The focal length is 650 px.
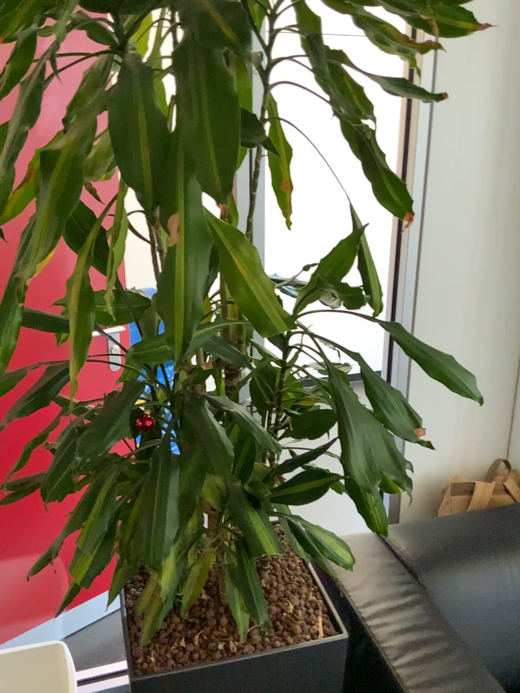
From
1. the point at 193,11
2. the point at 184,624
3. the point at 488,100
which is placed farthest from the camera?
the point at 488,100

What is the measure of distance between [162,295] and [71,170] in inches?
7.9

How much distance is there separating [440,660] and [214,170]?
1.06 meters

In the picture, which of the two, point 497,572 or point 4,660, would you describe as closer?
point 497,572

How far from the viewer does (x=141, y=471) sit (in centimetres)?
104

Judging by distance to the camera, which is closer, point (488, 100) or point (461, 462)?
point (488, 100)

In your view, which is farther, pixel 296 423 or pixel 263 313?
pixel 296 423

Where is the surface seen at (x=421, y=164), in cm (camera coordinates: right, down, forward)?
(42, -47, 169)

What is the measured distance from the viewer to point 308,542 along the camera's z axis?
103 centimetres

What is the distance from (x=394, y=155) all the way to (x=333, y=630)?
123cm

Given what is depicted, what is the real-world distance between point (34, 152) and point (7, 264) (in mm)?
1143

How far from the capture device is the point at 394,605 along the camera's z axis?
1.36 meters

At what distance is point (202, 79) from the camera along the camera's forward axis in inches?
25.4

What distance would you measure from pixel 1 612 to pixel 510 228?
189 centimetres

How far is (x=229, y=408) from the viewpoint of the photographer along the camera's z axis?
1025mm

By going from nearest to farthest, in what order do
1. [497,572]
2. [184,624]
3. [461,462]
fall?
[184,624] < [497,572] < [461,462]

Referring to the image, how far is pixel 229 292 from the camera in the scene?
875 mm

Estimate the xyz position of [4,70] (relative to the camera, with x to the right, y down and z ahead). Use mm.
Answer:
(-356, -385, 898)

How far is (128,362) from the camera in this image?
921mm

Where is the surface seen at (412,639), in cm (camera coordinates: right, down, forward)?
(30, 58, 128)

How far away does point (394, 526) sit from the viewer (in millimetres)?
1686

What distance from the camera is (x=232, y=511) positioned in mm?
1051

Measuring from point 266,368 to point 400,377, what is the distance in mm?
816
